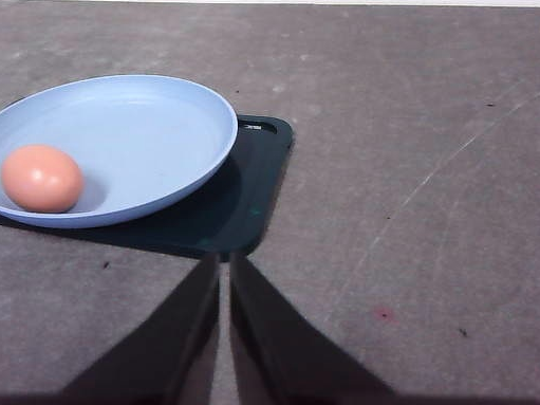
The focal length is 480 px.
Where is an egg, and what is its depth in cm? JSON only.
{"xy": [41, 178], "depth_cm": 29.7}
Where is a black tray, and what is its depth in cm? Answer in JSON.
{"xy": [240, 204], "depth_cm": 32.1}
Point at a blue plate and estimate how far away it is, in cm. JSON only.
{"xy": [151, 126], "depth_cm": 40.8}
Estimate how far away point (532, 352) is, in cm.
22.6
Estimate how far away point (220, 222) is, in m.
0.308
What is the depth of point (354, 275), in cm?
27.2
